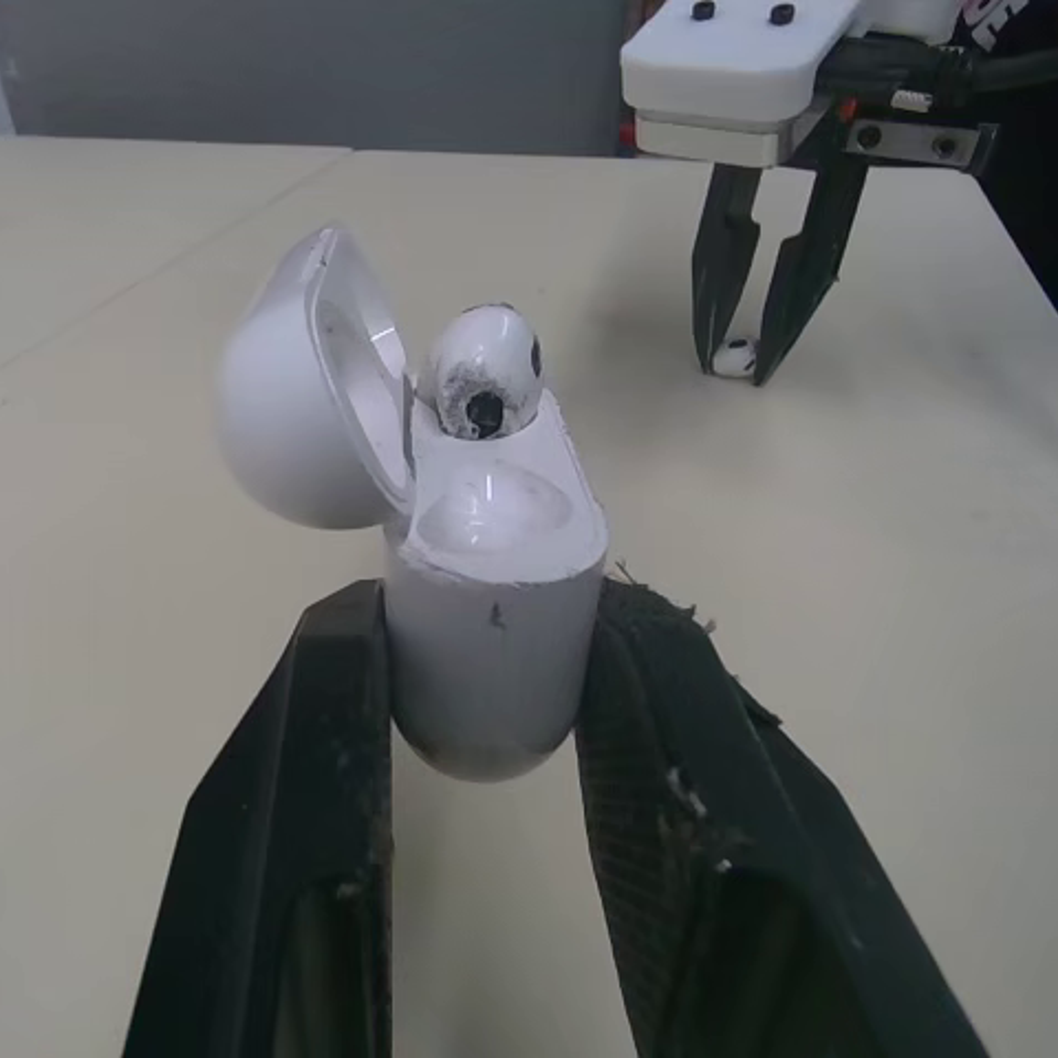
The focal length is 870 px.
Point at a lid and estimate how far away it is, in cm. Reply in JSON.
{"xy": [311, 386], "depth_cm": 7.2}
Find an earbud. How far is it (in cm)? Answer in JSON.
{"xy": [483, 369], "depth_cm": 8.5}
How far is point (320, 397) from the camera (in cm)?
7.2
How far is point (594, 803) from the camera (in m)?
0.078
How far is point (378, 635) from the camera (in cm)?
7.8
